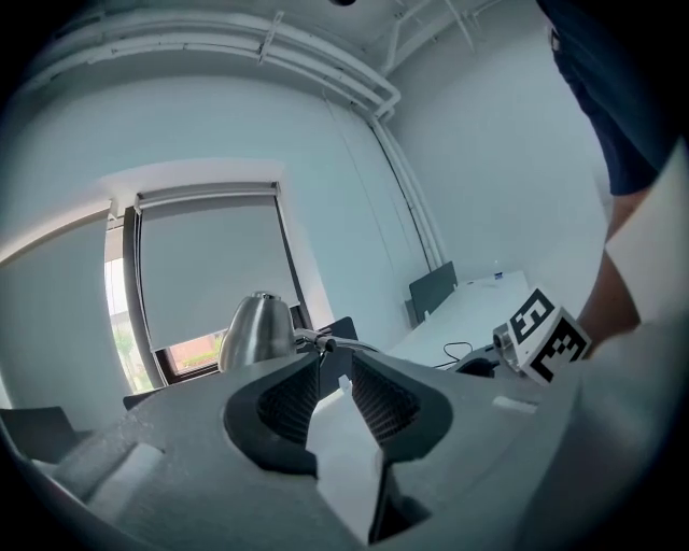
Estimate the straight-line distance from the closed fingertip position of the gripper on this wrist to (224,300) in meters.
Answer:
0.721

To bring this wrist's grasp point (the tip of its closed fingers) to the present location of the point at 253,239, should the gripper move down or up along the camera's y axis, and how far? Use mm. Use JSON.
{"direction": "up", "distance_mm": 222}

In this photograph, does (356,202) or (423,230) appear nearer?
(356,202)

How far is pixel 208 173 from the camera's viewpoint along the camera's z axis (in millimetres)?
543

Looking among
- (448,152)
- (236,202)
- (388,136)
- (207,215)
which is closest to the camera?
(207,215)

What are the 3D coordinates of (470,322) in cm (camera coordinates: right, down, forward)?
(64.8, 24.9, 68.1)

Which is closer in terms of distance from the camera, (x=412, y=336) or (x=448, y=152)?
(x=412, y=336)

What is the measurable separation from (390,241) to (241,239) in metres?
0.884

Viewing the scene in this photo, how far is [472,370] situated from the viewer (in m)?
0.165

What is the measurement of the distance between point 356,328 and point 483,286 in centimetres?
112.1

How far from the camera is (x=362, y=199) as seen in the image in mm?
984

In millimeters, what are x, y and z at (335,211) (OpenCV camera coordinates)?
(-40, -326, 819)

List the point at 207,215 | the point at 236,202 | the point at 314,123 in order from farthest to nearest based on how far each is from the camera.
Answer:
the point at 314,123, the point at 236,202, the point at 207,215

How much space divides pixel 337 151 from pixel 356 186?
30.6 cm

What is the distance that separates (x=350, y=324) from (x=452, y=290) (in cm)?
110.8

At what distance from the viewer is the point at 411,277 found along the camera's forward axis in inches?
44.84

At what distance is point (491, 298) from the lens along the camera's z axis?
81.2 cm

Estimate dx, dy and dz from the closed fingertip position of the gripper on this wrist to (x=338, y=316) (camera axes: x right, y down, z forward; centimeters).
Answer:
(-2.7, 13.5, 57.5)

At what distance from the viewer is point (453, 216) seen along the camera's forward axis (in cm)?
130.5

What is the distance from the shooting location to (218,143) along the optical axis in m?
0.502

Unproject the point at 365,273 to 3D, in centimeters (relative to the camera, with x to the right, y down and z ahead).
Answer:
(11.8, 0.2, 84.5)

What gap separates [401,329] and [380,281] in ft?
1.094

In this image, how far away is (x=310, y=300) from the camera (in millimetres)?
791

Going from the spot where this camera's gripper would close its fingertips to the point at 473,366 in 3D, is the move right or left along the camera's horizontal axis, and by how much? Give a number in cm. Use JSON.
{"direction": "right", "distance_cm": 16.6}

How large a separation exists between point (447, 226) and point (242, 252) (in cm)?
165.4

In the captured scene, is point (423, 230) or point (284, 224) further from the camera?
point (423, 230)

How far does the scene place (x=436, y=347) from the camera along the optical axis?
0.613 meters
